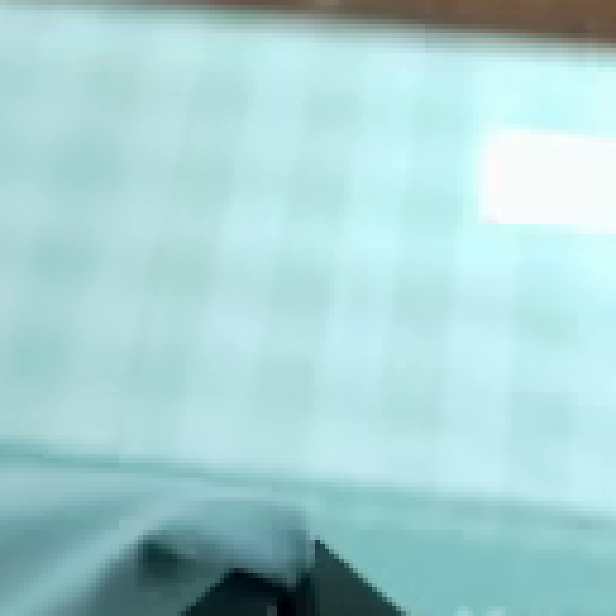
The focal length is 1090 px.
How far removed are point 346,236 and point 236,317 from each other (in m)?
0.096

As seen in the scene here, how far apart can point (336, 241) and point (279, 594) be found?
57.9 cm

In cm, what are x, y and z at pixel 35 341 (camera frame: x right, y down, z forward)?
(-17.5, 2.1, 69.8)

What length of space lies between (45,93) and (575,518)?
0.470 meters

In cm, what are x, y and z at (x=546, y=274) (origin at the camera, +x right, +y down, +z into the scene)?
(15.8, -2.2, 73.1)

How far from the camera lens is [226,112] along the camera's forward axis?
79.0 centimetres

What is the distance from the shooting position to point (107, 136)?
2.552 feet

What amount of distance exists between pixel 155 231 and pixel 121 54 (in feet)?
0.514

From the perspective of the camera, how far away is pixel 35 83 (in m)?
0.799

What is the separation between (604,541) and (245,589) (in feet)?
1.706

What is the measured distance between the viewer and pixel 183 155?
772 millimetres

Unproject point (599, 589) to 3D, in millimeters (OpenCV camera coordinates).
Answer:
(168, 163, 629)

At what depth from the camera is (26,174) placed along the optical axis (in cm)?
76.0

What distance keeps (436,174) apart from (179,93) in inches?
7.70

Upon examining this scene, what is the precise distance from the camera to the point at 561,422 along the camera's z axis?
67.9 cm

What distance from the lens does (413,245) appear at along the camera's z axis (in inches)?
29.11

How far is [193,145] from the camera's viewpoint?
0.776 meters

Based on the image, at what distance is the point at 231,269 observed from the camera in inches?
28.66
